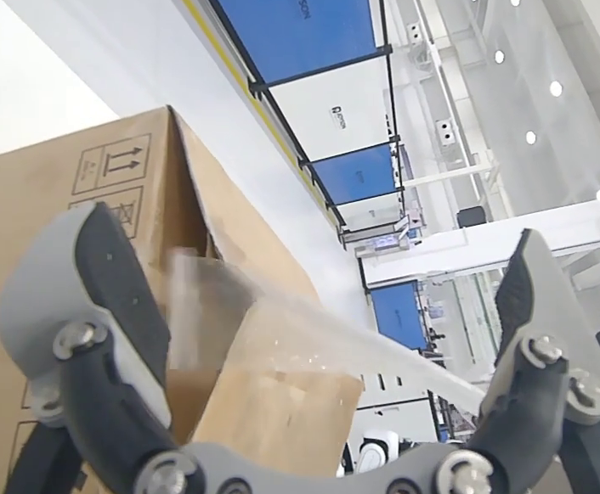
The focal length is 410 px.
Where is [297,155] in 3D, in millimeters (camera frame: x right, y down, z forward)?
(-24, -957, 4191)

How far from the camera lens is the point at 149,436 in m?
0.074

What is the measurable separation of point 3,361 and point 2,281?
46mm

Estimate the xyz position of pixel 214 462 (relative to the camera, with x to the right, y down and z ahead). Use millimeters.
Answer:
(-14, 35, 69)

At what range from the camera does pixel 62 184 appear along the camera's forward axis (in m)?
0.243

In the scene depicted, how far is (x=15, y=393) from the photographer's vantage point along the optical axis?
192 millimetres

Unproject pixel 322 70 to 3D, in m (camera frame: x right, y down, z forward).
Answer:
(0.177, -1.377, 3.055)

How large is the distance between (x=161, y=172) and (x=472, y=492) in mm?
210

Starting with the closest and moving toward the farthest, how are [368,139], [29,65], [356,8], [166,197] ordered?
[166,197]
[29,65]
[356,8]
[368,139]

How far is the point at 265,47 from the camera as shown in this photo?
9.073 feet

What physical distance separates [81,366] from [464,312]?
902.9cm

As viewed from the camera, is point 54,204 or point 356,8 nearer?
point 54,204

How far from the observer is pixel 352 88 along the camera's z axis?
327.9 centimetres

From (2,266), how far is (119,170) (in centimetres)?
8.3

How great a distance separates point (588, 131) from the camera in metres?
6.756

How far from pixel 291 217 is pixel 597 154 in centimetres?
628.5

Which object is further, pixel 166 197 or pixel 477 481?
pixel 166 197

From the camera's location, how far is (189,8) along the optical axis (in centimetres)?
223.9

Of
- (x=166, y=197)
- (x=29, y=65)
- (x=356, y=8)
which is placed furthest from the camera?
(x=356, y=8)

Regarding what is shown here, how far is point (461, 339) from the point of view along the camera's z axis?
8.277 m

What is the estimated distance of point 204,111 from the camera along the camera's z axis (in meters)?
2.176

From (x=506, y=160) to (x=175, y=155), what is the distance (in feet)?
28.497

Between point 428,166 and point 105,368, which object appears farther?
point 428,166
